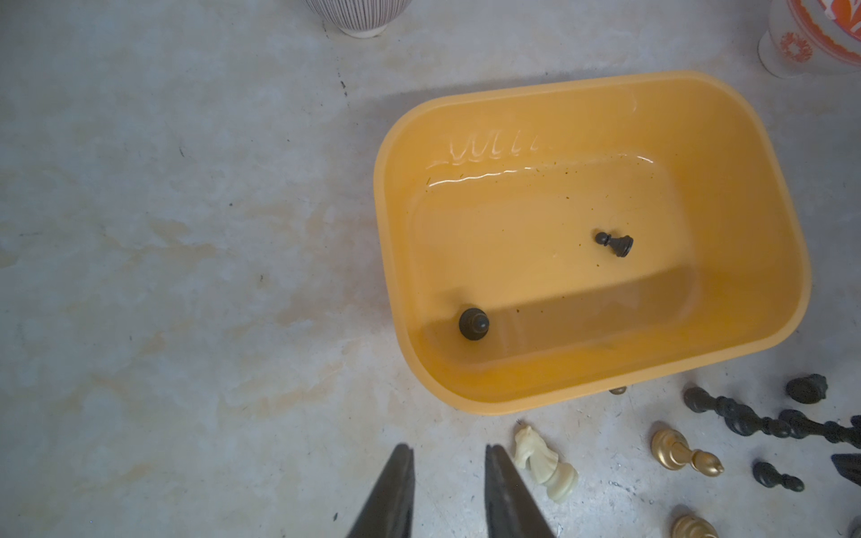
Measured left/right from the fingertips, the black pawn located at (767,475) sits 23.3 cm to the right.
In the gripper frame, the vertical correction needed to align with the black pawn located at (767,475) is 12.2 cm down.
Only counting the approach direction, the black pawn located at (767,475) is forward of the fingertip plane by 6.9 cm.
